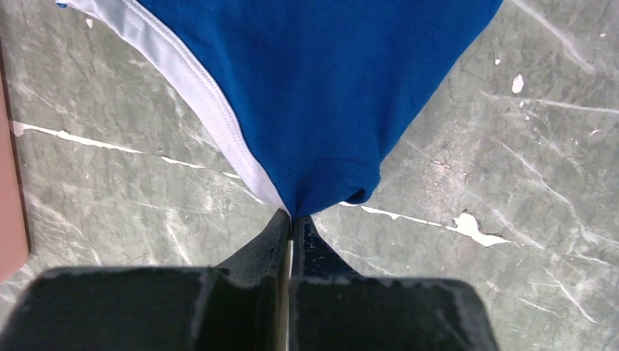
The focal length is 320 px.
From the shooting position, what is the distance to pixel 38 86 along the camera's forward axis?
18.9 cm

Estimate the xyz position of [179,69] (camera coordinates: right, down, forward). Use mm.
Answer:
(-68, -57, 166)

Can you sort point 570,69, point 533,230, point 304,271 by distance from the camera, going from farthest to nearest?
point 533,230, point 570,69, point 304,271

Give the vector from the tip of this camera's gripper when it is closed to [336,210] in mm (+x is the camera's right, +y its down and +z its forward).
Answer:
(23, 3, 42)

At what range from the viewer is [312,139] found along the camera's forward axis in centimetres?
16.4

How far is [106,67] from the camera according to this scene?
17.9 centimetres

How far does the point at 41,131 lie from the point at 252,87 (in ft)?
0.486

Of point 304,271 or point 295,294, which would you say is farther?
point 304,271

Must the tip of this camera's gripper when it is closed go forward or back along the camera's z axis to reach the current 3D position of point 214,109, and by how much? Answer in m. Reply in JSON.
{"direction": "forward", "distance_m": 0.020}

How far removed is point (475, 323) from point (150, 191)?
0.211 meters

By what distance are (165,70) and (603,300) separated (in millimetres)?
289

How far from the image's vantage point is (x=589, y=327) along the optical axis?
0.647ft

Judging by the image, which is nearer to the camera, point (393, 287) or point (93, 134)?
point (393, 287)

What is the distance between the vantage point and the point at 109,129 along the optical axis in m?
0.192

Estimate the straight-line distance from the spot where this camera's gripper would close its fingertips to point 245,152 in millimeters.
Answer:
48

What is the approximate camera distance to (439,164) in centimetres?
17.3

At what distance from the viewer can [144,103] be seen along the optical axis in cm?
18.3

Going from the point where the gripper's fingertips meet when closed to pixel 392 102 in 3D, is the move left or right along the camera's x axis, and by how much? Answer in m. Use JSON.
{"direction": "right", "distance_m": 0.048}

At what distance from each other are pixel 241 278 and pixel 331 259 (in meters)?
0.026

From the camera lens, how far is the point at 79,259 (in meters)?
0.234

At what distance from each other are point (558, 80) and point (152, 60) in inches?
8.14

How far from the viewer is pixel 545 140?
0.161 m

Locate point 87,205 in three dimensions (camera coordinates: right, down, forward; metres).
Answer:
(-0.152, 0.020, 0.215)

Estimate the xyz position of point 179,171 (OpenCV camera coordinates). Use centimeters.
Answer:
(-8.1, -0.4, 19.6)

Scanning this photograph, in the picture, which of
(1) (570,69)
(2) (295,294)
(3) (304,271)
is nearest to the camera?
(2) (295,294)

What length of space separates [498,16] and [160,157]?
7.78 inches

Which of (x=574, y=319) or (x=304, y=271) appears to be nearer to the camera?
(x=304, y=271)
